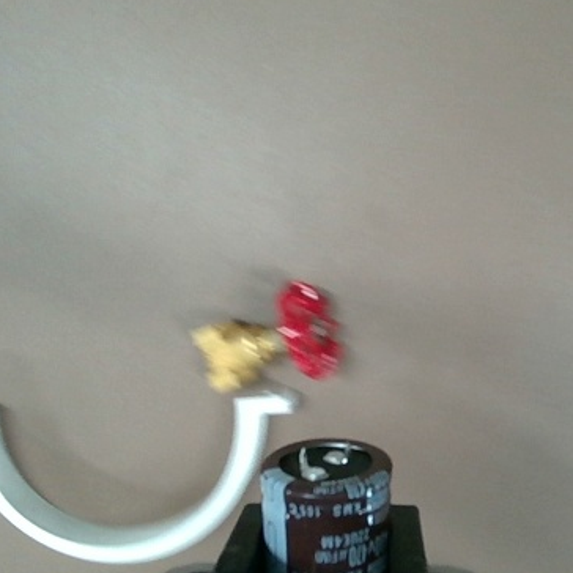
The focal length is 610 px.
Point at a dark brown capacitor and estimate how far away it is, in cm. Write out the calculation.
Location: (328, 551)
Edge pixels: (271, 558), (389, 558)
Size in the image = 389 − 271 = 118 px
Real size ≈ 2.6 cm
Distance = focal length × real size / size in the image = 610 × 2.6 / 118 = 13.4 cm
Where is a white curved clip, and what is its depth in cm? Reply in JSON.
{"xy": [110, 542], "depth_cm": 34.6}
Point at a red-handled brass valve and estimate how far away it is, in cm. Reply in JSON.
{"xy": [276, 339], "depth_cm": 32.1}
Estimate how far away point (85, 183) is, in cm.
33.4
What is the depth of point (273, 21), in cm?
32.4
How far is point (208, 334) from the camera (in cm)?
32.3
